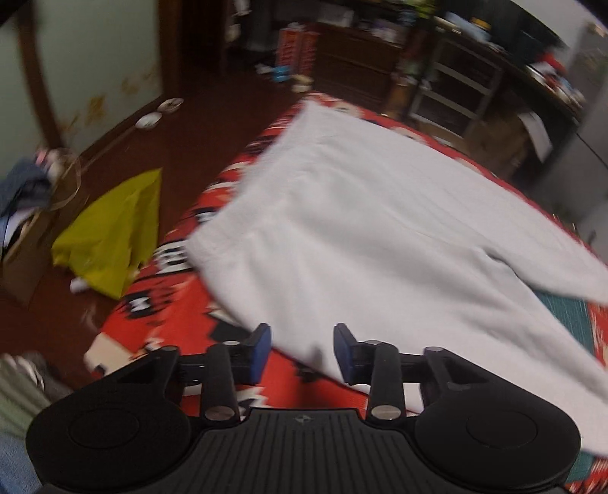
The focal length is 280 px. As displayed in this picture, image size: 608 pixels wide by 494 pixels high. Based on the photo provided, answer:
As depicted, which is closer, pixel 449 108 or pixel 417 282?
pixel 417 282

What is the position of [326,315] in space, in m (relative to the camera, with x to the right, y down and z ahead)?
(0.018, 0.037, 0.216)

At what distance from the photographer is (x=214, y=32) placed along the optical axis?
48.93 inches

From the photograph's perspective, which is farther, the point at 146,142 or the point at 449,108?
the point at 449,108

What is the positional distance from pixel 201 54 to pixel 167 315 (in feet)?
6.709

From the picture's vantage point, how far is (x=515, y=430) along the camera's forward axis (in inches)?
1.76

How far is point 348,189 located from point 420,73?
4.689ft

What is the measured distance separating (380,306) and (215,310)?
5.18 inches

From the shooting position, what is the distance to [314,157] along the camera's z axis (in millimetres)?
318

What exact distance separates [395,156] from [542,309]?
28.5 cm

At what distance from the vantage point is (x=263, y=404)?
0.179 metres

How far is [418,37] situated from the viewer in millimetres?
1010

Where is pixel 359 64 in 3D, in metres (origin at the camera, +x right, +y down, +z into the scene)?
(0.323, -1.177, 1.321)

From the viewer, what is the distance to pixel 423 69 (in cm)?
114.9

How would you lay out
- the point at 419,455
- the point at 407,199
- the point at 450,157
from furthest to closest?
the point at 450,157 → the point at 407,199 → the point at 419,455

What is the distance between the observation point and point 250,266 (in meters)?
0.224

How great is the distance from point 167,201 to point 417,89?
1.374 meters

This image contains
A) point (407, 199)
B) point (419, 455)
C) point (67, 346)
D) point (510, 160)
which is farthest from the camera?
point (510, 160)

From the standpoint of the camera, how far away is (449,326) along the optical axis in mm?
230

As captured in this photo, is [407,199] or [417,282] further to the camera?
[407,199]

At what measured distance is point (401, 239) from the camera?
0.806ft

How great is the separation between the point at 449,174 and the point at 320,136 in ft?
0.673

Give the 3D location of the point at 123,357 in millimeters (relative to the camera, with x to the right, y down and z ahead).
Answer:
(-136, 68, 176)
